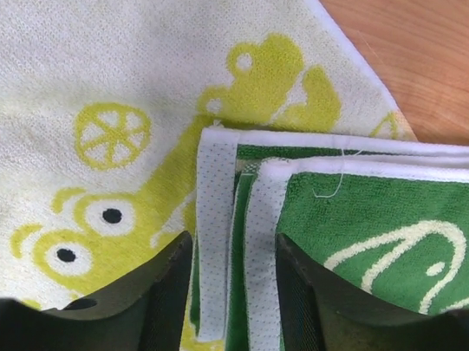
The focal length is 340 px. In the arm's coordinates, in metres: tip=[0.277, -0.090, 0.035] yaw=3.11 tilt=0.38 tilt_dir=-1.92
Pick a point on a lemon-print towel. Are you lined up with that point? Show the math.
Lemon-print towel: at (87, 91)
Spot straight below the gripper: (232, 244)
Offset right in the image ≈ -0.056 m
Offset up in the image ≈ 0.062 m
Image right, in the arm's axes = (cos(yaw), sin(yaw)) = (cos(3.11), sin(3.11)) = (-1.000, 0.032)
Image up, in the arm's axes = (-sin(yaw), cos(yaw)) = (-0.032, -1.000)
Move = offset right × image right + offset up × image up = -0.056 × (-1.000, 0.032) + 0.062 × (-0.032, -1.000) = (0.054, -0.064) m
Target = tip + move = (0.277, -0.090) + (0.054, -0.064) = (0.331, -0.154) m
Distance to move = √(0.054² + (-0.064)²) = 0.084 m
Lined up (within 0.02 m)? 0.084 ≥ 0.02, so no
